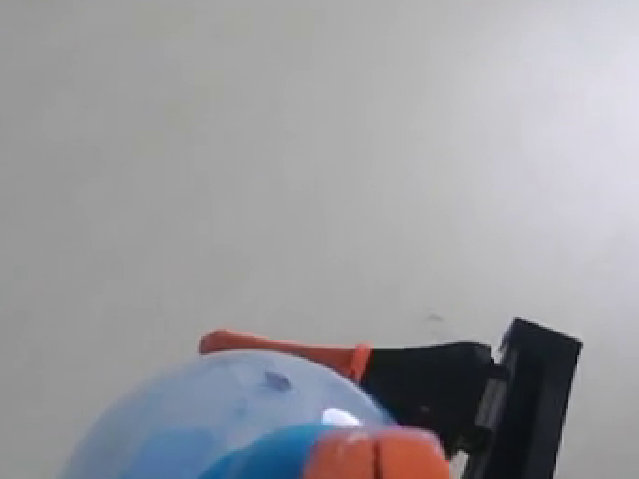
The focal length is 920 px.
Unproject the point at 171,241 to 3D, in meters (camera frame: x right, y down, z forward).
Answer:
(-0.059, 0.001, 0.376)

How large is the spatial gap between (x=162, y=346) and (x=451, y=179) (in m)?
0.16

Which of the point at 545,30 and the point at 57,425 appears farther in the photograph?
the point at 545,30

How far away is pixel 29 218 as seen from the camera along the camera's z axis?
1.190 ft

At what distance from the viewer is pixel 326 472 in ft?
0.34

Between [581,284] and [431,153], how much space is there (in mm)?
94

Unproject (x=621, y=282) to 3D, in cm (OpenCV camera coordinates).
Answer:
(14.5, 2.1, 43.7)

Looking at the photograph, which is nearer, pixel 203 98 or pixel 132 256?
pixel 132 256

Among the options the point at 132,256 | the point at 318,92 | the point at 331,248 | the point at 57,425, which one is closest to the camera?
the point at 57,425

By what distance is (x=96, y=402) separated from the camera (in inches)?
13.40

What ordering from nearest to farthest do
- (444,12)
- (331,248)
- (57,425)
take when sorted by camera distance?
(57,425), (331,248), (444,12)

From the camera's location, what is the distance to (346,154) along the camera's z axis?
41.9cm

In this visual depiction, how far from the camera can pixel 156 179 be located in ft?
1.26

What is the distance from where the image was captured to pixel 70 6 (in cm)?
40.9

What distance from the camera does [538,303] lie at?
1.367 feet

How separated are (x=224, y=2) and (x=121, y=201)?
0.12 m

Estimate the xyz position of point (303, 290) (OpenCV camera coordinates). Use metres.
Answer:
(-0.007, 0.021, 0.384)

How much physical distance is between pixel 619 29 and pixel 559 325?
0.625ft

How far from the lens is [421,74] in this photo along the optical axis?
1.484ft

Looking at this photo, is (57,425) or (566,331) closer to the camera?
(57,425)

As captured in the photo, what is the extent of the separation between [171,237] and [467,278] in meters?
0.13

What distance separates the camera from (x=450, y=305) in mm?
402
